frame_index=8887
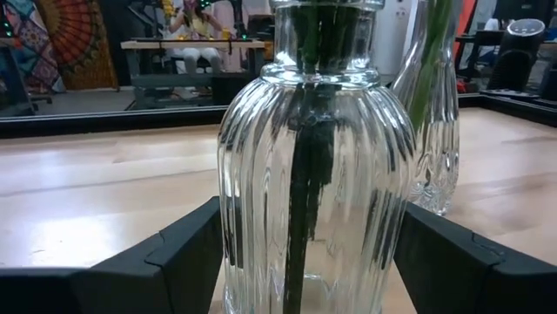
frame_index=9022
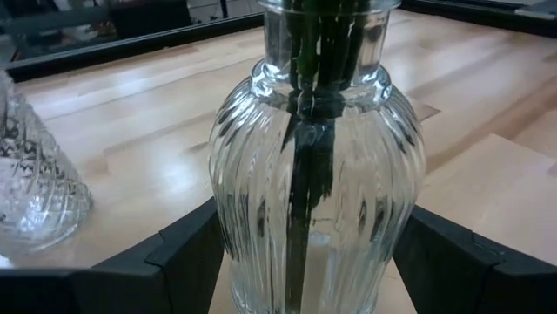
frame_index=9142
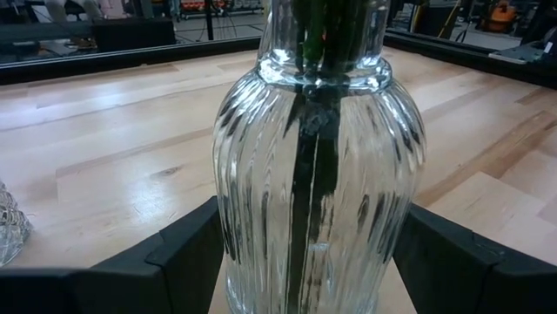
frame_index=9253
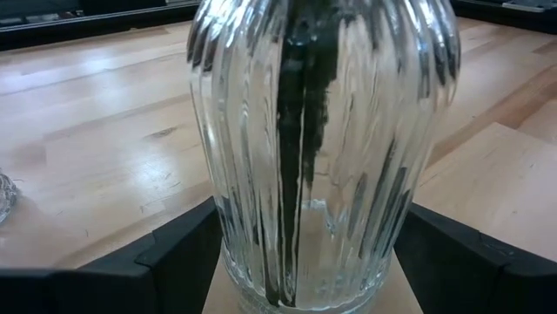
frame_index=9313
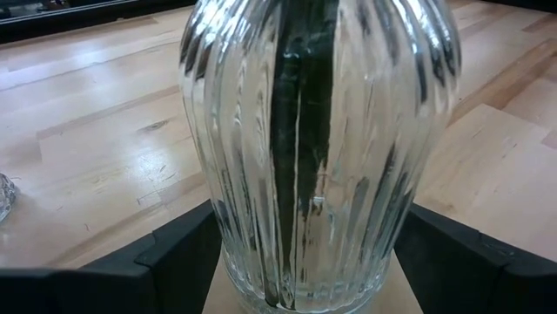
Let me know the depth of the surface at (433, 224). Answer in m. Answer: 0.080
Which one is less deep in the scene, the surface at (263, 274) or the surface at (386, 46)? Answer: surface at (386, 46)
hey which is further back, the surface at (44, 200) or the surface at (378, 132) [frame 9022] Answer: surface at (44, 200)
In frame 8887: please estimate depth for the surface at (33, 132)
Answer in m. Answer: 0.324
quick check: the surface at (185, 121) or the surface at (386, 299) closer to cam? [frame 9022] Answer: surface at (386, 299)
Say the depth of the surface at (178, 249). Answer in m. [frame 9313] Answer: 0.069
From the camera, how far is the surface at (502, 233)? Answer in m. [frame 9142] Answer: 0.147
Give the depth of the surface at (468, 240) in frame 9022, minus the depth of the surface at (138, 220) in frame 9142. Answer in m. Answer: -0.083
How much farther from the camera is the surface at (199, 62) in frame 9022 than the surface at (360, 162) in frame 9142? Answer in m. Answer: 0.267
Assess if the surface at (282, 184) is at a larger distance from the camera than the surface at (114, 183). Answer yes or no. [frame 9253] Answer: No.
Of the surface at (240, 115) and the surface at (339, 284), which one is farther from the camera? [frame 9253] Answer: surface at (339, 284)
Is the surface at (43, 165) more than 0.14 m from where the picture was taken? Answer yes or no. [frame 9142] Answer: Yes.
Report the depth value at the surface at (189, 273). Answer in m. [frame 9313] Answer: 0.076
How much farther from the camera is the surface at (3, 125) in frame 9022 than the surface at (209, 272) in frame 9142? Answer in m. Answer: 0.049
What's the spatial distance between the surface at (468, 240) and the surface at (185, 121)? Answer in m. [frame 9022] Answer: 0.220
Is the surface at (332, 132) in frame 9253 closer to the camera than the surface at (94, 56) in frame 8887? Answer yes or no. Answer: Yes.
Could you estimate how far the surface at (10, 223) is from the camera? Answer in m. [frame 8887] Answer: 0.183
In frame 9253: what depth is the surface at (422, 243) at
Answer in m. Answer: 0.084
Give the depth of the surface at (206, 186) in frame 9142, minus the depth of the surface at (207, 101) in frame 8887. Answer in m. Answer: -2.859
